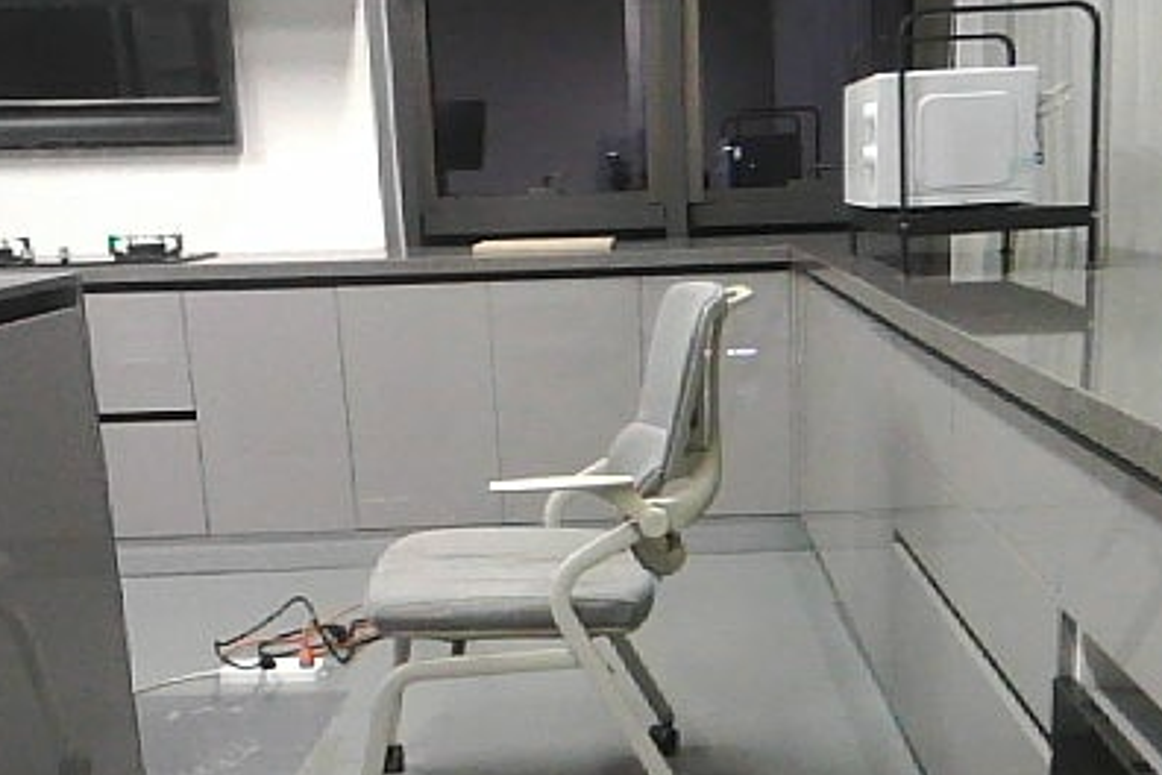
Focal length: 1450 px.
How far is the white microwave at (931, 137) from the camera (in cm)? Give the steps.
True size ~ 38.8 cm
Edge pixels: (847, 141), (1037, 133)
Size in the image = sqrt((1037 - 847)**2 + (141 - 133)**2) = 190 px
Depth = focal length * true size / size in the image = 1450 * 38.8 / 190 = 296.1 cm
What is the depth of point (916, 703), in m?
2.359
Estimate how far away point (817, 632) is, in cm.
336.4
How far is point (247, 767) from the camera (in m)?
2.689
